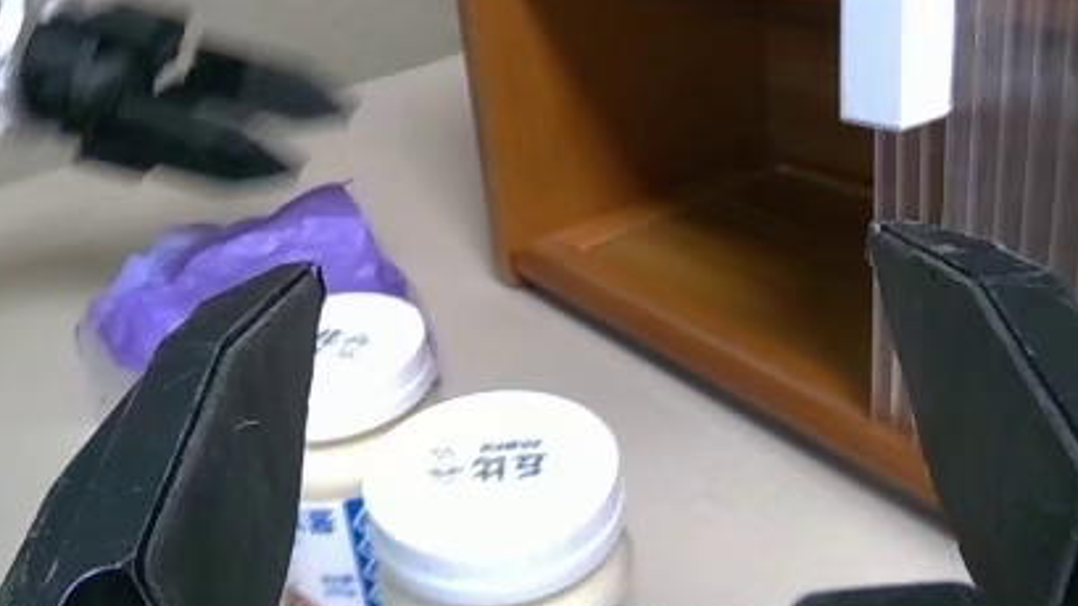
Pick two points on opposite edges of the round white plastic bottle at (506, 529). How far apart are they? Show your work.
True size ≈ 4.9 cm
Endpoints: (371, 543), (623, 518)
Size in the image = √((623 - 371)² + (543 - 518)²) = 253 px
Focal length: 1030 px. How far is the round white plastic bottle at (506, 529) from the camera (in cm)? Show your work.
Depth = focal length · true size / size in the image = 1030 · 4.9 / 253 = 19.9 cm
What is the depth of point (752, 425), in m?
0.366
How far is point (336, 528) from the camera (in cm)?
26.0
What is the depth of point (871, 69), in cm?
26.0
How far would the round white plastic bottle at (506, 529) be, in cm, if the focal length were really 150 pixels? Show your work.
Depth = focal length · true size / size in the image = 150 · 4.9 / 253 = 2.9 cm
